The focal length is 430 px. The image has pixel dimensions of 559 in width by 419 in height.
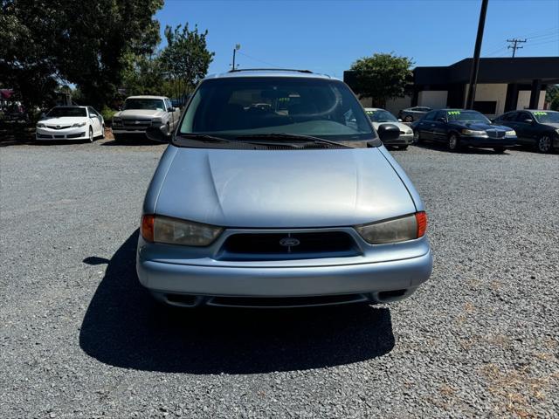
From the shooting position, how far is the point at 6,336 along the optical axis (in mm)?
2889

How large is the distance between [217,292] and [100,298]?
150 centimetres

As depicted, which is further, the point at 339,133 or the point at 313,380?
the point at 339,133

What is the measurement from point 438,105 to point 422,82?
9.26 ft

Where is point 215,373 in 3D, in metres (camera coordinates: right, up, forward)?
(-0.38, -0.97, 2.54)

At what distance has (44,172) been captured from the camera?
392 inches

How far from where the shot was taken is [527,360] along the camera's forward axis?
268 cm

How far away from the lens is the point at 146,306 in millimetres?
3326

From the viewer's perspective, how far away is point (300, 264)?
2.44 m

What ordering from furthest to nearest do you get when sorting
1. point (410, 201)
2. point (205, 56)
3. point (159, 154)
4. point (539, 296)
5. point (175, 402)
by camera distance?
point (205, 56), point (159, 154), point (539, 296), point (410, 201), point (175, 402)

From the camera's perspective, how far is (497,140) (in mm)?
13922

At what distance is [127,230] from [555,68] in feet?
118

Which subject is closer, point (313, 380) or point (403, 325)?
point (313, 380)

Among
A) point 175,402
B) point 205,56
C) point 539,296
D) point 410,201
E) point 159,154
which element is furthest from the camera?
point 205,56

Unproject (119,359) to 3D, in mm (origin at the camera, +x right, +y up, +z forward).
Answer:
(-994, -929, 2658)

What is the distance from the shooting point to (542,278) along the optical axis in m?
3.95

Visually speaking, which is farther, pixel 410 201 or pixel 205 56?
pixel 205 56

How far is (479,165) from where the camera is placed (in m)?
11.5

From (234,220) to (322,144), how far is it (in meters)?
1.24

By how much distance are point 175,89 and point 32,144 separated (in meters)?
23.6

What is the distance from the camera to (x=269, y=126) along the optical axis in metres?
3.69

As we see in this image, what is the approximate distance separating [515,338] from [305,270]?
5.42ft

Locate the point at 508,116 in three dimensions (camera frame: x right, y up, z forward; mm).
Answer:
(8986, 3646, 16797)
